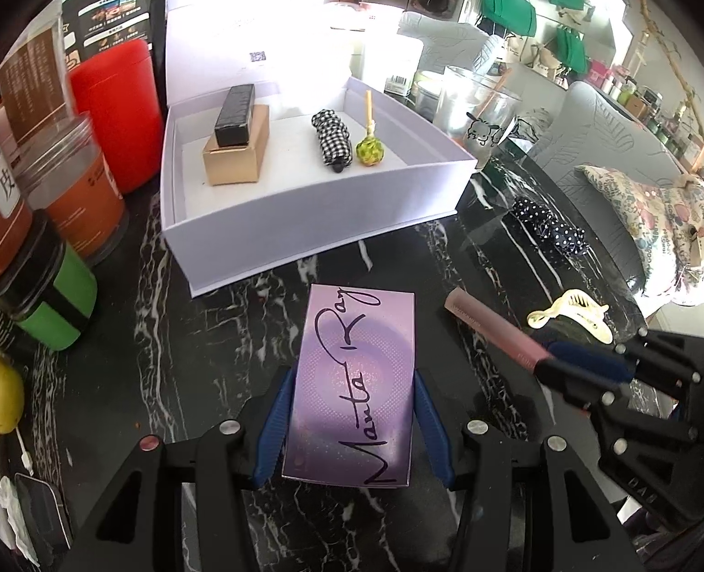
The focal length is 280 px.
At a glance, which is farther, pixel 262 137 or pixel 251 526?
pixel 262 137

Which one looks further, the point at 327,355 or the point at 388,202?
the point at 388,202

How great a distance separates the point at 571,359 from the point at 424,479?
0.351ft

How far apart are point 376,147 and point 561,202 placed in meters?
0.284

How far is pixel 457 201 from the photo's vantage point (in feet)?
0.741

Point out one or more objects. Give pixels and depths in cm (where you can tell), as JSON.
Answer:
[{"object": "black box", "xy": [235, 108], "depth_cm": 19.1}, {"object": "checkered roll", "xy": [333, 136], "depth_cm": 23.9}, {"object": "tan box", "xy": [237, 154], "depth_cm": 19.3}, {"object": "purple box", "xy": [356, 356], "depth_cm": 11.6}, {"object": "lemon", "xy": [0, 393]}, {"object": "stick", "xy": [370, 150], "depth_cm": 23.6}]

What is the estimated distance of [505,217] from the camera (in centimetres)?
25.2

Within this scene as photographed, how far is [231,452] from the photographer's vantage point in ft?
0.213

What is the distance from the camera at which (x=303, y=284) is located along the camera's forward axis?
0.580 ft

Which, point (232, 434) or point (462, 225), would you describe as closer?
point (232, 434)

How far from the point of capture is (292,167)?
0.787 feet

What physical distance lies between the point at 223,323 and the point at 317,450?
0.096 metres

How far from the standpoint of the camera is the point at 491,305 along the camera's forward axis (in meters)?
0.187

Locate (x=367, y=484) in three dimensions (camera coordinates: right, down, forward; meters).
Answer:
(0.006, 0.076, 0.089)

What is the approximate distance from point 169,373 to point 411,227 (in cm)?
20.0

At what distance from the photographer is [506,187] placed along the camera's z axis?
28.7 cm

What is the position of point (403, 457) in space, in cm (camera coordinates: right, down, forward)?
(2.1, 6.8, 9.6)

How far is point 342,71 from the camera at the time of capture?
0.917ft
